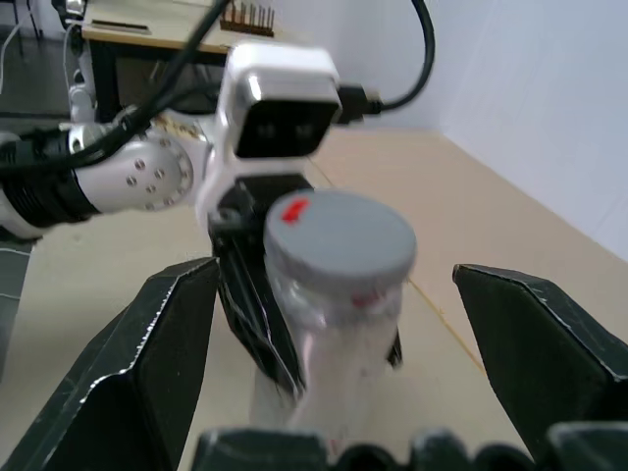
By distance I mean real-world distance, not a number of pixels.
> Any idea how far the point at (x=187, y=265) is from the point at (x=313, y=108)?
8.8 cm or so.
> Out of the lid at (x=339, y=239) and the point at (x=313, y=108), which one is the farther away?
That's the point at (x=313, y=108).
> So how far away from us is the point at (x=591, y=324) in this picture?
That's 6.5 cm.
> I'd like the distance from the camera to the point at (x=405, y=257).
Maybe 11.5 cm.
> I'm trying to tell which is farther from the camera, the point at (x=289, y=154) or the point at (x=187, y=265).
That's the point at (x=289, y=154).
